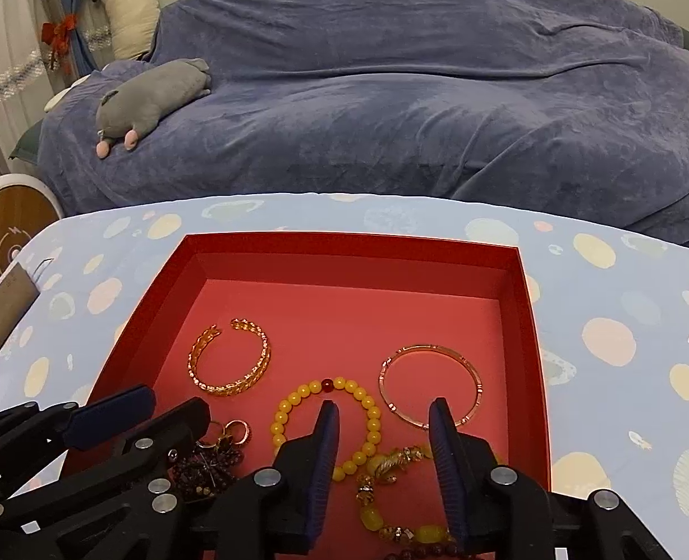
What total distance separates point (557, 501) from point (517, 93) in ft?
3.333

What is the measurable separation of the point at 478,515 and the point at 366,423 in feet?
0.423

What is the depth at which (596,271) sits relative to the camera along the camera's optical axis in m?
0.247

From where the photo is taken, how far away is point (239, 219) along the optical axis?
1.150 ft

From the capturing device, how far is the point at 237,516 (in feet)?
0.195

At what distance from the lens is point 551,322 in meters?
0.216

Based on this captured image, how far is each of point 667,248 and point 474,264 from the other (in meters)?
0.278

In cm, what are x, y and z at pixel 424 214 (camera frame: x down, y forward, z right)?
(-6.3, 32.0, 7.4)

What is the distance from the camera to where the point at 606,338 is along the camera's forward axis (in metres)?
0.199

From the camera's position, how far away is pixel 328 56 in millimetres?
957

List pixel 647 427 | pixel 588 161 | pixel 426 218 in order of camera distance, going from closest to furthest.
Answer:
pixel 647 427, pixel 426 218, pixel 588 161

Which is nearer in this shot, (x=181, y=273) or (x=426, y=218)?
(x=181, y=273)

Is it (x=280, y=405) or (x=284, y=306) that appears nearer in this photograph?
(x=280, y=405)

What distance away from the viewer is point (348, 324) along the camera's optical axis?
0.234 m

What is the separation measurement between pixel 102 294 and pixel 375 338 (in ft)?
0.944

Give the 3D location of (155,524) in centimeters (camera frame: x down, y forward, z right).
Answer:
(5.1, 5.4, -4.4)

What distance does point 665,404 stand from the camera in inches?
6.01

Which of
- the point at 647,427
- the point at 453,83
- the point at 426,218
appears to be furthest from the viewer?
the point at 453,83

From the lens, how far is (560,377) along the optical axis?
0.607 ft

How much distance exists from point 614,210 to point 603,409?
0.696 metres

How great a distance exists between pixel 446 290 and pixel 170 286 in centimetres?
20.2

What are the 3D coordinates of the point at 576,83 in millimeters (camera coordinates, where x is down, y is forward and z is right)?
(-623, 748, 657)

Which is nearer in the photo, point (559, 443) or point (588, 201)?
point (559, 443)
